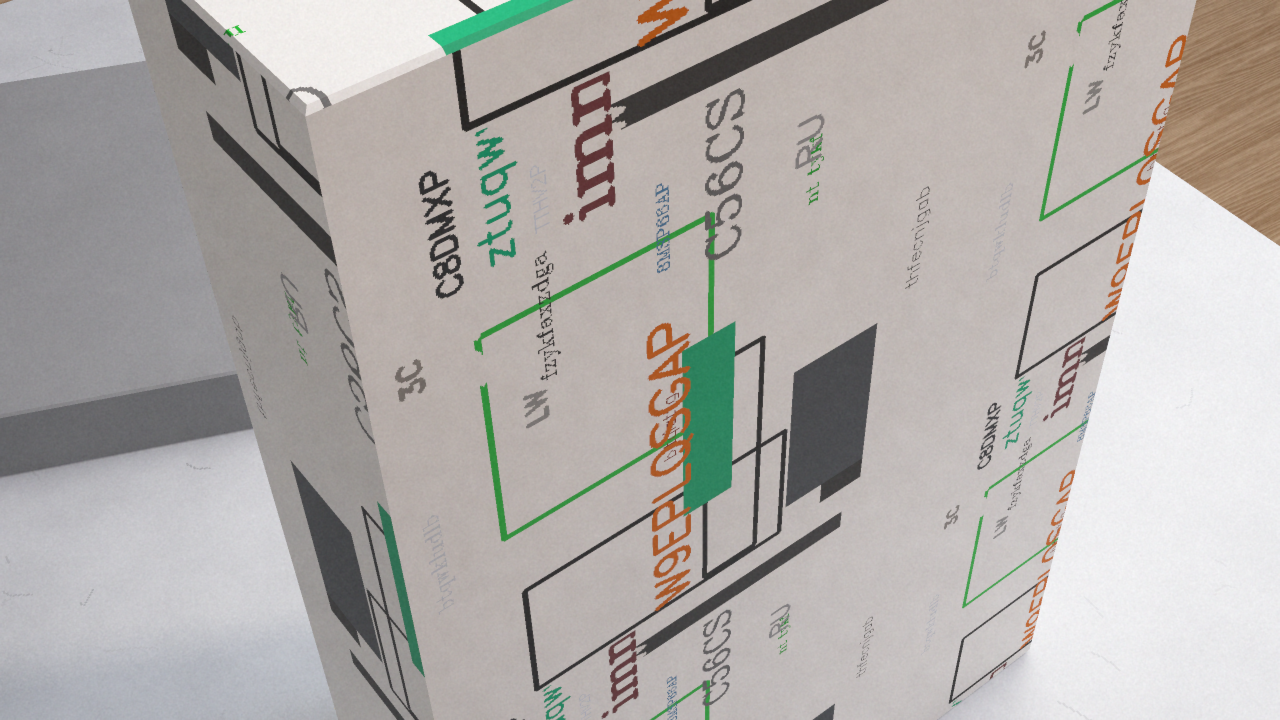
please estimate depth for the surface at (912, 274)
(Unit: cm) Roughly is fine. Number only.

28

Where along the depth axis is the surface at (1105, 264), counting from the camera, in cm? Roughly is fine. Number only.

32

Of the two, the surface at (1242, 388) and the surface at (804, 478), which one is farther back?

surface at (1242, 388)

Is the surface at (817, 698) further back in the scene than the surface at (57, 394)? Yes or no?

no

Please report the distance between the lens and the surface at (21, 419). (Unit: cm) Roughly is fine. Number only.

47

